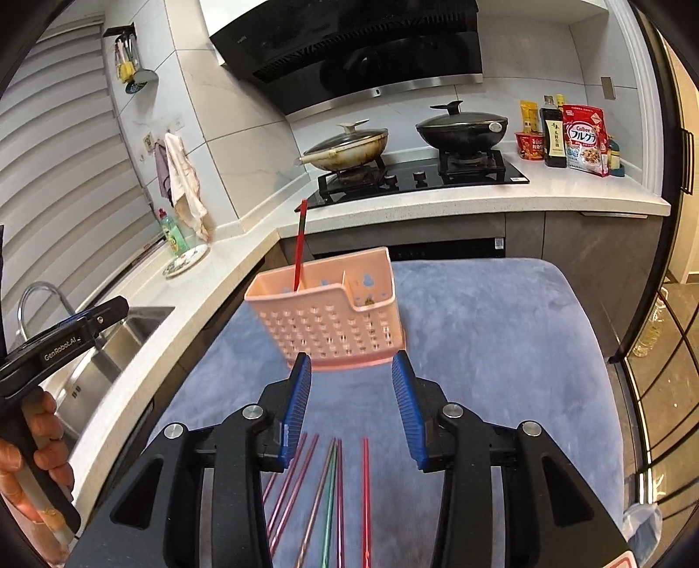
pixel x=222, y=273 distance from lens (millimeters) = 662
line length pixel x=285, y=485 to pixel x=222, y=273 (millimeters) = 560
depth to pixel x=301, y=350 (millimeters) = 378
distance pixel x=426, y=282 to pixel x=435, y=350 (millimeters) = 163
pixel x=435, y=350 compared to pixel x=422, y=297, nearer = pixel x=435, y=350
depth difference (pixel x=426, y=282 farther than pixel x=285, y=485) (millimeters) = 235
